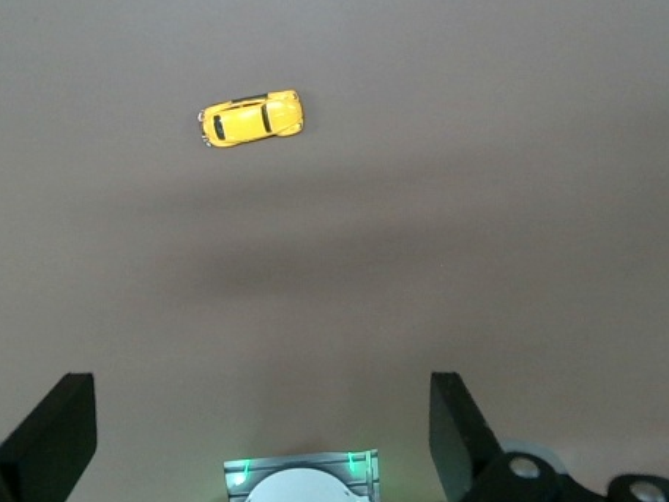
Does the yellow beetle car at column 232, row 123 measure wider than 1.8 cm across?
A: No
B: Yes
B
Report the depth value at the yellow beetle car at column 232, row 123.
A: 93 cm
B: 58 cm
B
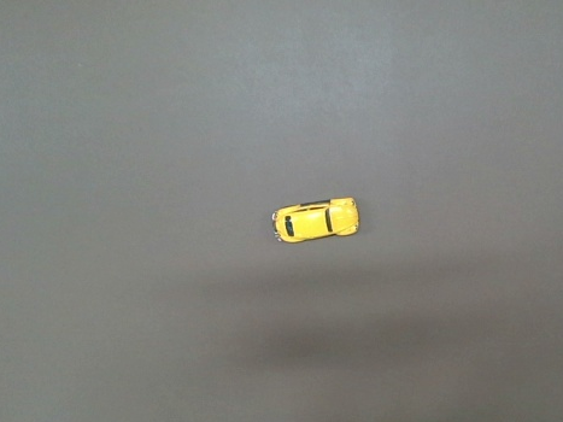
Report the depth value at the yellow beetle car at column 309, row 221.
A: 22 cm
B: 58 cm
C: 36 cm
B
